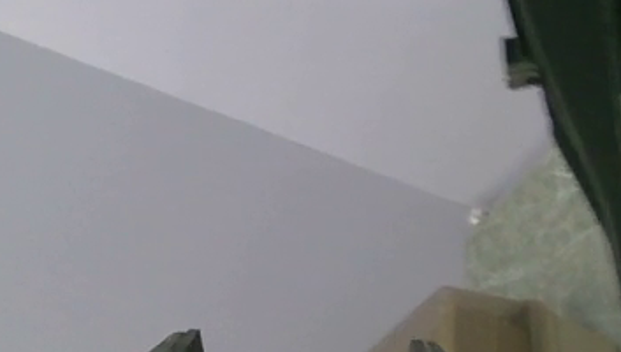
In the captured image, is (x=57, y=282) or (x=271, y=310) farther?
(x=271, y=310)

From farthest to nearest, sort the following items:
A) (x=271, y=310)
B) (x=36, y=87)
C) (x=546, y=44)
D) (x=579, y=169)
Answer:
(x=36, y=87) > (x=271, y=310) > (x=579, y=169) > (x=546, y=44)

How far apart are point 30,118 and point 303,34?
36.1 cm

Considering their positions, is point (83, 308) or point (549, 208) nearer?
point (83, 308)

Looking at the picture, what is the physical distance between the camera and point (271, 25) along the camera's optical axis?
97.6 centimetres

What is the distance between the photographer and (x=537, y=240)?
0.969 meters

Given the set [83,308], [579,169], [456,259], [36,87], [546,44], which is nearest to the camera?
[546,44]

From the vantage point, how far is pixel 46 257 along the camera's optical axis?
34.95 inches

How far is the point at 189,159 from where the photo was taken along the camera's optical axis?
104.2 cm

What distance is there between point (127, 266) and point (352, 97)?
0.374 meters

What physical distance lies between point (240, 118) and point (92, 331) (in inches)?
15.20

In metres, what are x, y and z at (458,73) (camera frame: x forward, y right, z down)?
(0.994, 0.191, -0.131)

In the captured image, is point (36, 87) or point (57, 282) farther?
point (36, 87)

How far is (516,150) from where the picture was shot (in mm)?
1085

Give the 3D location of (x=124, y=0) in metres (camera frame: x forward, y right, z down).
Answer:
(0.973, -0.229, -0.213)

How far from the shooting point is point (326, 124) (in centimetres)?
109.2

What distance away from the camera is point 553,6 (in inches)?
7.59

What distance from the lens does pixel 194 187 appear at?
1.018m

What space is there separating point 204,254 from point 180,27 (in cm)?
28.8

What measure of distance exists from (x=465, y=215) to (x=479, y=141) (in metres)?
0.152

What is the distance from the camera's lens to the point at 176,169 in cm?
102.6

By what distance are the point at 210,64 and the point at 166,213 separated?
209mm

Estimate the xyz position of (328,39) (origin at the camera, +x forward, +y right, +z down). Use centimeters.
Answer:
(98.1, 2.3, -16.9)
